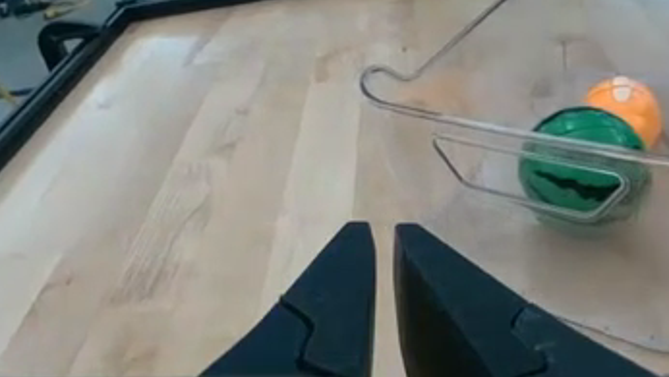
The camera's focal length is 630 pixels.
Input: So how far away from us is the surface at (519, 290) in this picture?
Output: It's about 31.0 cm away.
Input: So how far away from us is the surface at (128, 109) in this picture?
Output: It's about 55.8 cm away.
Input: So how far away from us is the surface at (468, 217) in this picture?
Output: It's about 35.9 cm away.
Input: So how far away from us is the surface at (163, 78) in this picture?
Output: It's about 60.0 cm away.
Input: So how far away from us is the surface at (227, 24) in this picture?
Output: It's about 68.4 cm away.
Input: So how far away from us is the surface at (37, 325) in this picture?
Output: It's about 35.6 cm away.
